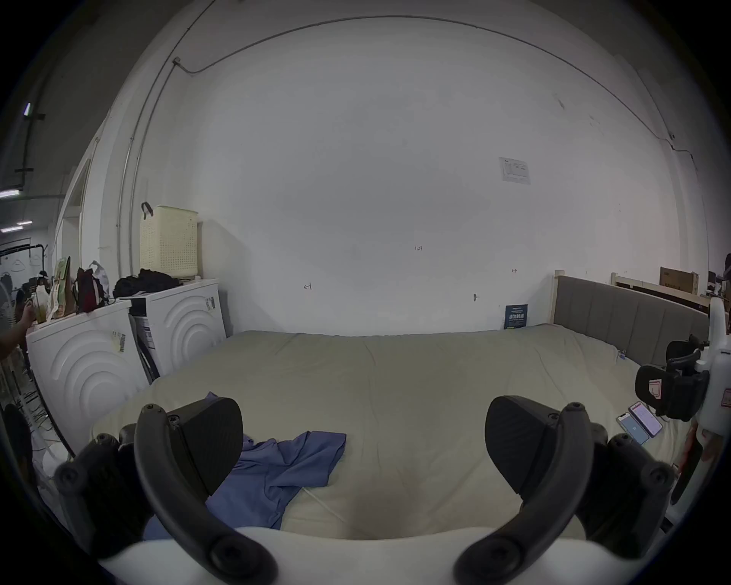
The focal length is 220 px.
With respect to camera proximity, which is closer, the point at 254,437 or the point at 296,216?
the point at 254,437

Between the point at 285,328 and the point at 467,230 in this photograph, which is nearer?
the point at 467,230

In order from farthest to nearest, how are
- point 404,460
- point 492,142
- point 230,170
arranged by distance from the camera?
point 230,170 > point 492,142 > point 404,460

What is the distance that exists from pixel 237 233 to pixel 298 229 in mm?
459

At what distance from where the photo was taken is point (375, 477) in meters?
0.335

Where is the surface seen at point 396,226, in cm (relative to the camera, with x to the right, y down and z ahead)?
(16.6, -36.5, 114.5)

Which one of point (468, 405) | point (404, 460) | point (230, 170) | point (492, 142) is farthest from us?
point (230, 170)

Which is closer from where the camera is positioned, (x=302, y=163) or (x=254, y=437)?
(x=254, y=437)

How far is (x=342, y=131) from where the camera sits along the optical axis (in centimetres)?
106.3

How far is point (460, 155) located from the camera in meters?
1.031

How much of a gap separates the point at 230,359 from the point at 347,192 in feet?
3.464

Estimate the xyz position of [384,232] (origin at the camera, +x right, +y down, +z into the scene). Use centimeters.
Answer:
(10.4, -33.7, 115.6)

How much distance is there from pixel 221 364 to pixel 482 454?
0.990 metres

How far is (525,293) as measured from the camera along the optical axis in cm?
112.8

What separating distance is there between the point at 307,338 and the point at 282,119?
1.430 m

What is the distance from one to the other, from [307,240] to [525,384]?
124.7cm

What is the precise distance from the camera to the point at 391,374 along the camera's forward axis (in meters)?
0.743

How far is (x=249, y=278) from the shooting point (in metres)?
1.280

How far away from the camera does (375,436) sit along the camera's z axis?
456 mm

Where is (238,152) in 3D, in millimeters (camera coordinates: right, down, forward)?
(-894, -987, 1132)

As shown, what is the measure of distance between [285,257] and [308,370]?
0.733 meters

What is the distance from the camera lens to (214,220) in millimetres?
1236

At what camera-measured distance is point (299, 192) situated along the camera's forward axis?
1158 mm
